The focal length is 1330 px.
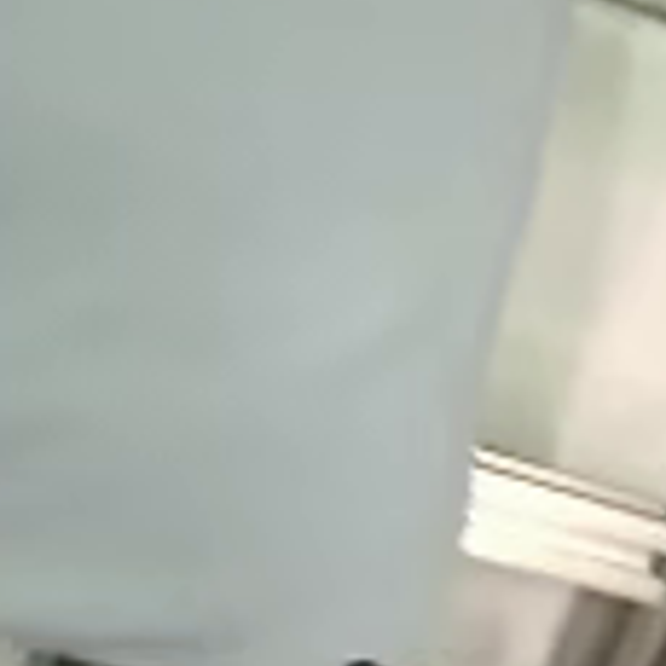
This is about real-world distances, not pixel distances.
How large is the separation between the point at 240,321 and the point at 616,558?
0.125 m

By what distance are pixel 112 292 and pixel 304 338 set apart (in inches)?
1.82

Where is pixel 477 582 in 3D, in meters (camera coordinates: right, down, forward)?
(0.039, 0.067, 0.358)

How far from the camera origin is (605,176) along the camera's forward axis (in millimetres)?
336

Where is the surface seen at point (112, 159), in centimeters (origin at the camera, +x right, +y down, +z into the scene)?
(-4.9, -3.8, 29.4)

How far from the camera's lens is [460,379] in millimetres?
333

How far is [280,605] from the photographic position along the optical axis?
0.334m

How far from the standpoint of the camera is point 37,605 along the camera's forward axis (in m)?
0.319

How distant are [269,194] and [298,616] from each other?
0.109 metres

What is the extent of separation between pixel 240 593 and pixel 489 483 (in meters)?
0.070

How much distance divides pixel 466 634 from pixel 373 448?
7.0 centimetres

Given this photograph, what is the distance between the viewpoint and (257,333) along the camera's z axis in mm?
311

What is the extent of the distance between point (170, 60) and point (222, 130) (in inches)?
0.74

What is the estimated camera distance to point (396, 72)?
0.305 metres

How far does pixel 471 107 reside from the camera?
0.312m

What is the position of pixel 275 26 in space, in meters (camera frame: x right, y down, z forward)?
(-0.013, -0.066, 0.295)

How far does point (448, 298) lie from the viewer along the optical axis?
32.5 centimetres

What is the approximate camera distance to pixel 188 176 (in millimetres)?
299
